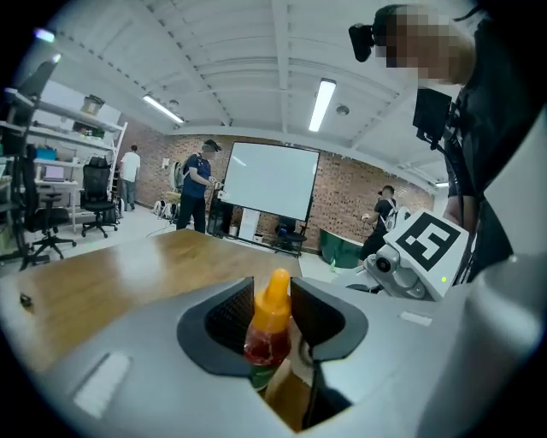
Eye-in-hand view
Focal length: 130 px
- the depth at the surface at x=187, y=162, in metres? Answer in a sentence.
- In this image, the depth of the surface at x=187, y=162 is roughly 1.40 metres.
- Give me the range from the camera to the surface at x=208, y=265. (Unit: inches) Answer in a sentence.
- The distance from the camera to the surface at x=208, y=265 is 14 inches.
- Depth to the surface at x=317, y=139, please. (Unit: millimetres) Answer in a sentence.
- The surface at x=317, y=139 has a depth from the camera of 2838 millimetres.
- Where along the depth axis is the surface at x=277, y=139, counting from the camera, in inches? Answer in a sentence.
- The camera sees the surface at x=277, y=139 at a depth of 114 inches.
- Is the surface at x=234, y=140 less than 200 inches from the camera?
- yes
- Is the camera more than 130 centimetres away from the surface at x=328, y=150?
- yes
